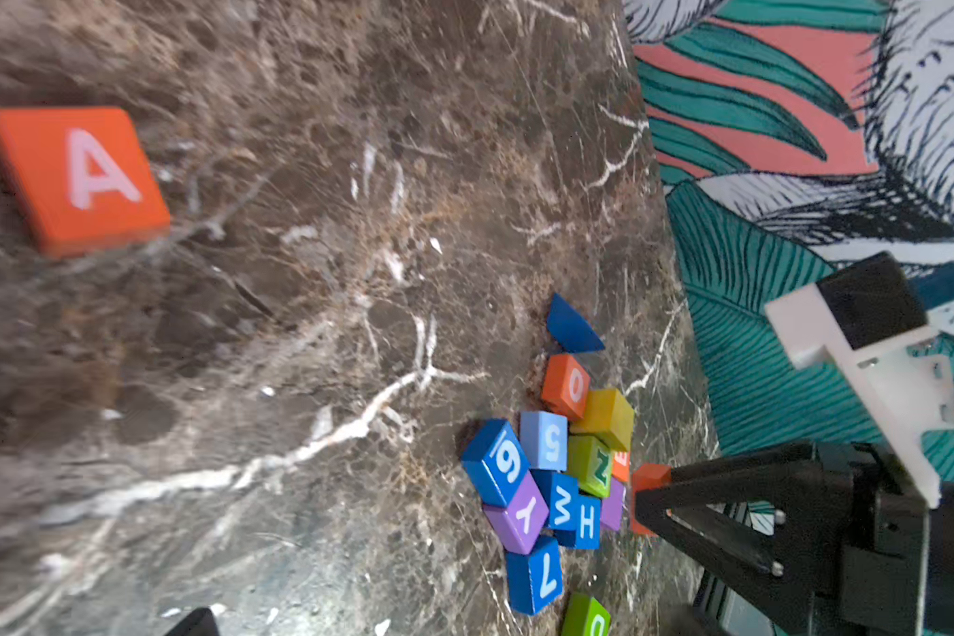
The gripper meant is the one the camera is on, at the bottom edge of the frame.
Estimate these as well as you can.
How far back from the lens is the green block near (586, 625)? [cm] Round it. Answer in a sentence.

Its depth is about 27 cm.

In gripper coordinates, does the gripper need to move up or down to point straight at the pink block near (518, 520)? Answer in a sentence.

For pointing at the pink block near (518, 520), the required vertical shift in the gripper's frame is down.

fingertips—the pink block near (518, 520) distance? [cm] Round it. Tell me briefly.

About 14 cm straight-line.

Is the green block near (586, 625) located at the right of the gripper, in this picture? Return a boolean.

True

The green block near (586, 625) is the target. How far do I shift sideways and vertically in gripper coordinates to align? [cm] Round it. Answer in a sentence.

It's 9 cm to the right and 16 cm down.

